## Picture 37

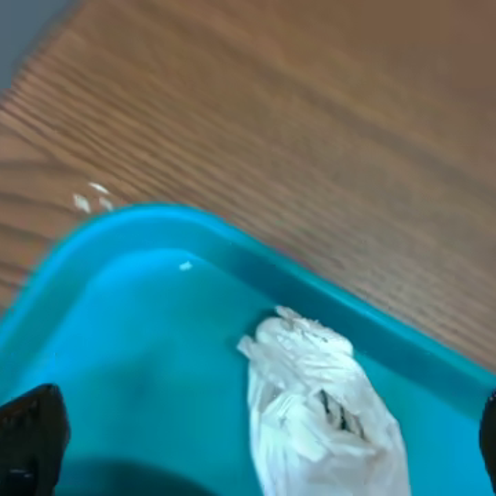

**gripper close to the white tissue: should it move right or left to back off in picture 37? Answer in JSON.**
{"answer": "left"}

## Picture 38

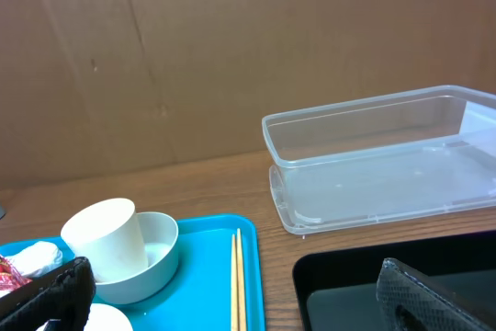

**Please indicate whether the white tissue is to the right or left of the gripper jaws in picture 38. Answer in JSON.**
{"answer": "left"}

